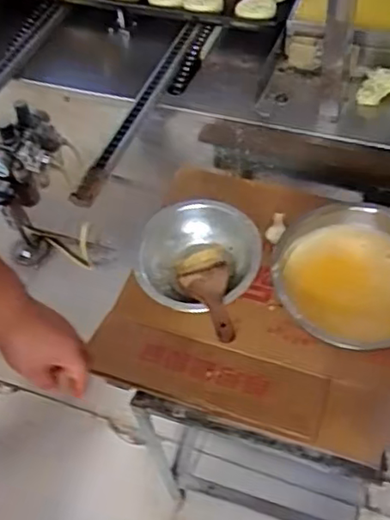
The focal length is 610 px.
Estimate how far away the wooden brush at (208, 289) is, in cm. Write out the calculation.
Edges: (215, 245), (222, 342)
Actual size across the line of sight ≈ 13.7 cm
Size in the image = sqrt((222 - 215)^2 + (342 - 245)^2) = 97 px
Distance = focal length * actual size / size in the image = 610 * 13.7 / 97 = 86.2 cm
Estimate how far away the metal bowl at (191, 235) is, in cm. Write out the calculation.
Edges: (137, 258), (261, 258)
Actual size across the line of sight ≈ 18.6 cm
Size in the image = 261 - 137 = 124 px
Distance = focal length * actual size / size in the image = 610 * 18.6 / 124 = 91.5 cm
